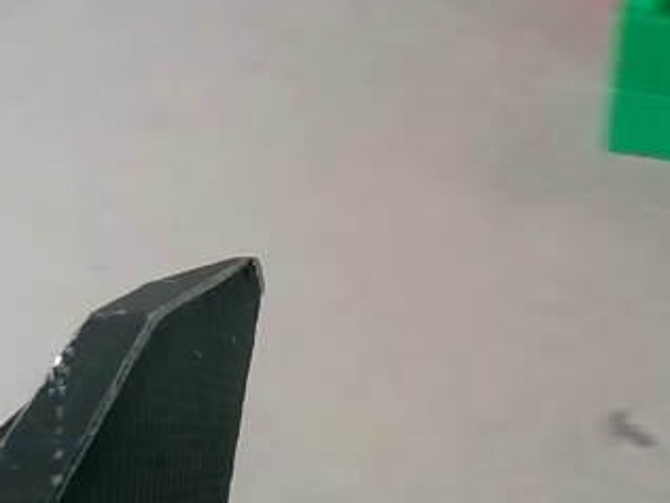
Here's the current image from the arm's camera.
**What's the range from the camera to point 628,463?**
13.4 cm or so.

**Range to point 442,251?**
Roughly 17.6 cm from the viewpoint.

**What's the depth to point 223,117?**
Around 22.2 cm.

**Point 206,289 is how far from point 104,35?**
Close to 19.5 cm.

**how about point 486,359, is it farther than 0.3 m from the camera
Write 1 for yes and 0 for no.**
0

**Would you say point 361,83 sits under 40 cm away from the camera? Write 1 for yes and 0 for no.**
1

